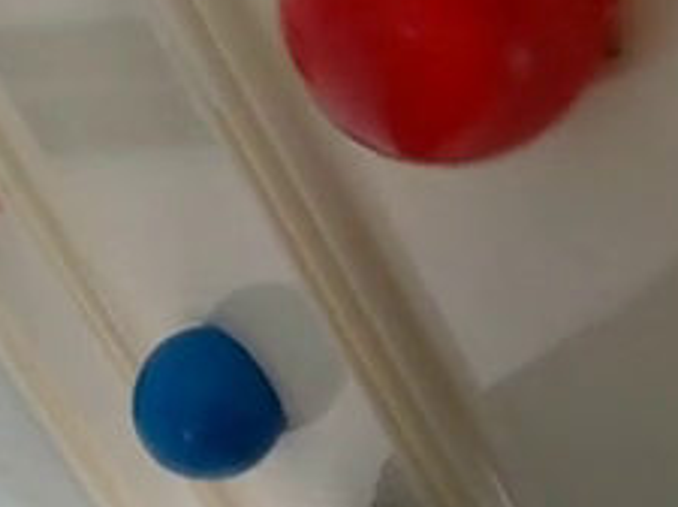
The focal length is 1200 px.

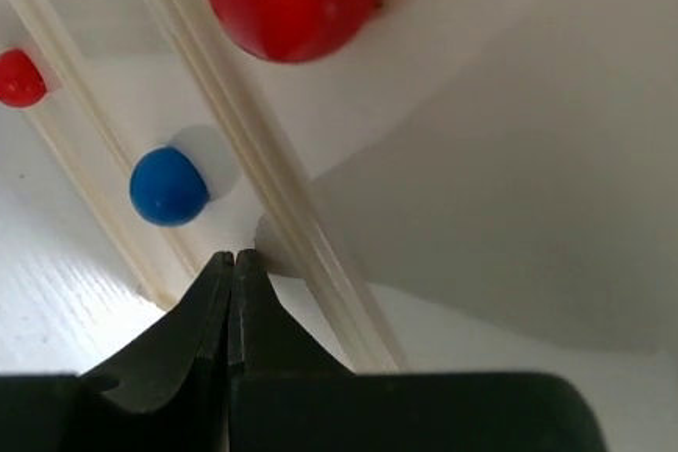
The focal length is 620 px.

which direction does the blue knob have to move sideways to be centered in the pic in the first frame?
right

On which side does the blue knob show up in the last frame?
left

